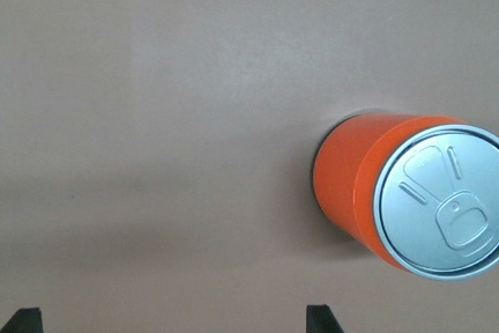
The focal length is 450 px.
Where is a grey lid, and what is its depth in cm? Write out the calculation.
Location: (452, 187)
Opposite edges: (451, 125), (451, 278)
Span in pixels = 278 - 125 = 153 px
Actual span ~ 16.4 cm
Distance from the camera = focal length * actual span / span in pixels = 450 * 16.4 / 153 = 48.2 cm
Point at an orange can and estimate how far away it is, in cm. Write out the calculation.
Location: (429, 189)
Opposite edges: (394, 264), (446, 117)
Span in pixels = sqrt((446 - 394)**2 + (264 - 117)**2) = 156 px
Actual span ~ 16.6 cm
Distance from the camera = focal length * actual span / span in pixels = 450 * 16.6 / 156 = 47.9 cm
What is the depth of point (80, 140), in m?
0.649
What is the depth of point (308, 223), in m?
0.669
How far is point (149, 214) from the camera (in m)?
0.662
